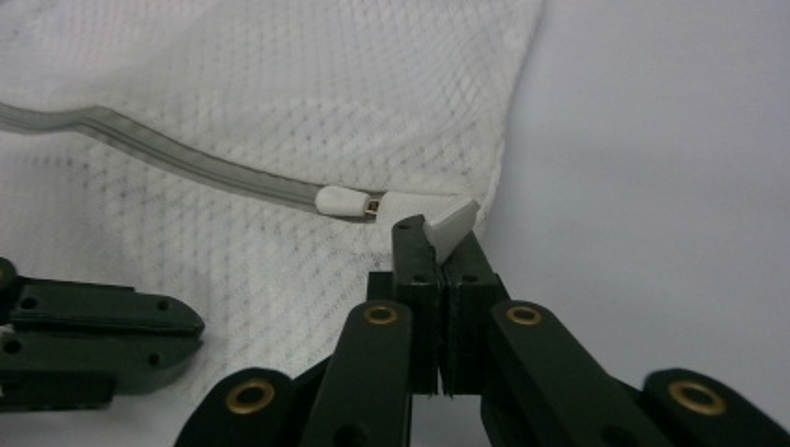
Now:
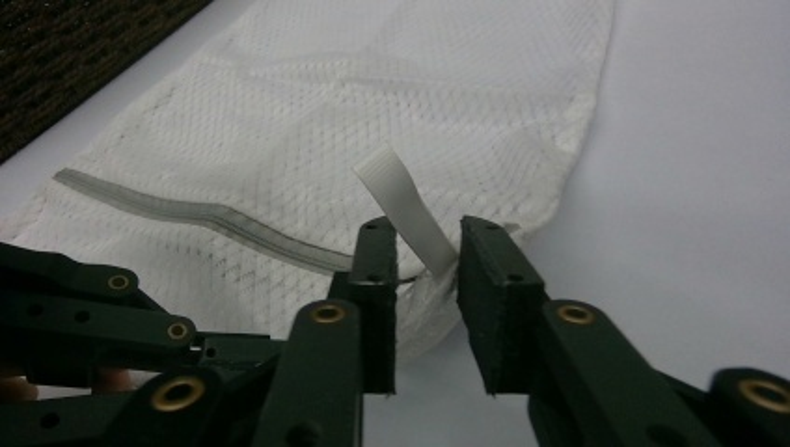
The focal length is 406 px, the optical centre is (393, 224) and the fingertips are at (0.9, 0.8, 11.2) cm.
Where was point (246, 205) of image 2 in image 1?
[133, 107]
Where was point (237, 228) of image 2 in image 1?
[121, 134]
